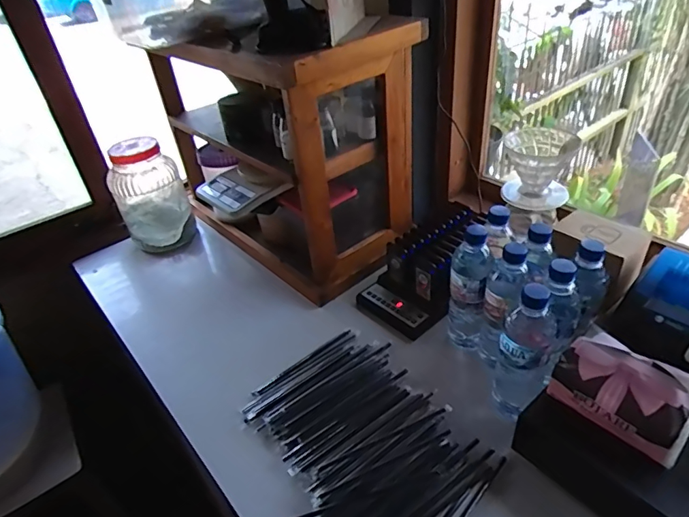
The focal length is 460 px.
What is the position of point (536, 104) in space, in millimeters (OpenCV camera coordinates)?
(967, -774, 2293)

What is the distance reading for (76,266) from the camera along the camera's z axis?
103.8cm

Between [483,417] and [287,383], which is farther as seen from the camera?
[287,383]

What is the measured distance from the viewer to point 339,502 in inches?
22.54

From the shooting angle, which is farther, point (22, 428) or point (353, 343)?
point (22, 428)

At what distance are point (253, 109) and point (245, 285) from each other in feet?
1.19

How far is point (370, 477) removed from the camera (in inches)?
23.28

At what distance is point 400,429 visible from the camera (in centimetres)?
64.4

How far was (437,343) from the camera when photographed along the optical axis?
2.610 ft

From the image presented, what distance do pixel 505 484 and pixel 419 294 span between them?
348mm

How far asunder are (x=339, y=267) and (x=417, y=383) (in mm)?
285

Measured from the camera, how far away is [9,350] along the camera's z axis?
37.86 inches

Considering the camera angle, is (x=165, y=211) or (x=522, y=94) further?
(x=522, y=94)

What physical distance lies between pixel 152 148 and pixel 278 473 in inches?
27.28

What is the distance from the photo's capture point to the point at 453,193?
1069mm

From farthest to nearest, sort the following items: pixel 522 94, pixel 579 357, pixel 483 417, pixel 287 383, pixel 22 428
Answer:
pixel 522 94 → pixel 22 428 → pixel 287 383 → pixel 483 417 → pixel 579 357

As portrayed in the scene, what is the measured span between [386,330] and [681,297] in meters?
0.44

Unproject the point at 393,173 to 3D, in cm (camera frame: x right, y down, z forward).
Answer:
(9.7, -16.9, 90.9)

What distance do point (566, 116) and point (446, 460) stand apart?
2.49 m

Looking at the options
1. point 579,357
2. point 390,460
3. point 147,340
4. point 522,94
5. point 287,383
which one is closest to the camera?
point 579,357

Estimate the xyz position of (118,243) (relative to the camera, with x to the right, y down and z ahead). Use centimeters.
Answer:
(-53.8, -3.6, 110.0)

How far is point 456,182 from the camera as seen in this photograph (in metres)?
1.06

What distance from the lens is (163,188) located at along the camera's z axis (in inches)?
41.28
